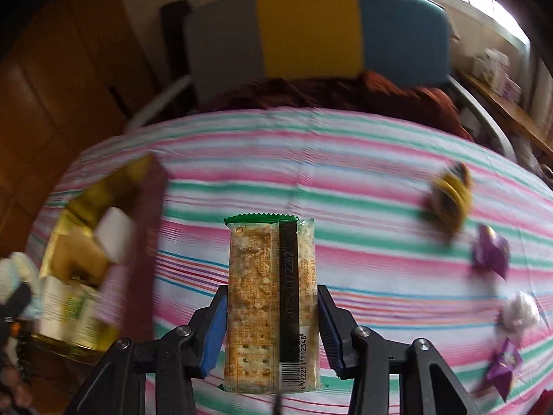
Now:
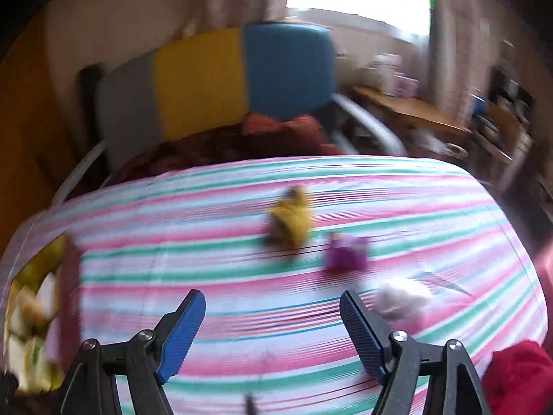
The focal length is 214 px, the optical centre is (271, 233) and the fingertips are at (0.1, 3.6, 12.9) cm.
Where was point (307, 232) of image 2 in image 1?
[465, 218]
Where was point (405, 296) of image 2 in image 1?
[527, 313]
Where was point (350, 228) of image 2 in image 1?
[491, 226]
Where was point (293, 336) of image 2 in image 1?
[441, 331]
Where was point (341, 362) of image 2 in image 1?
[469, 367]
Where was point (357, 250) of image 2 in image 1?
[504, 253]
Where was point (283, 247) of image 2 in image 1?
[439, 228]
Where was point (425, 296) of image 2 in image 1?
[536, 318]
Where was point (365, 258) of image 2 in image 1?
[507, 263]
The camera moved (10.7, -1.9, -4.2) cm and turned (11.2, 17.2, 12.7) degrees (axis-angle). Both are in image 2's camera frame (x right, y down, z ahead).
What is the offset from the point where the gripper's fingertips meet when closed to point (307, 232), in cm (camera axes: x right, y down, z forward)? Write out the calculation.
Same point in image 1: (465, 218)
Lens distortion: too large to triangulate
Estimated depth ~ 26.7 cm
Right of the camera = (x - centre x) * depth / focal length = (307 - 271) * 26.7 / 214 = 4.5 cm
Down from the camera = (y - centre y) * depth / focal length = (232 - 233) * 26.7 / 214 = -0.1 cm
Offset = (right, down, depth) - fingertips = (4.5, -0.1, 26.7) - (0.1, 3.6, 12.9) = (4.4, -3.7, 13.8) cm
Is that point where the fingertips would close? no
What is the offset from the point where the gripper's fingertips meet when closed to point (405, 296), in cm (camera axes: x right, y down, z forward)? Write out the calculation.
Same point in image 1: (527, 313)
Lens distortion: too large to triangulate
Estimated depth ~ 18.2 cm
Right of the camera ~ 13.8 cm
Down from the camera ~ 6.5 cm
Offset = (right, down, depth) - fingertips = (13.8, 6.5, 18.2) - (0.1, 3.6, 12.9) = (13.7, 2.9, 5.3) cm
Is that point where the fingertips would close? no
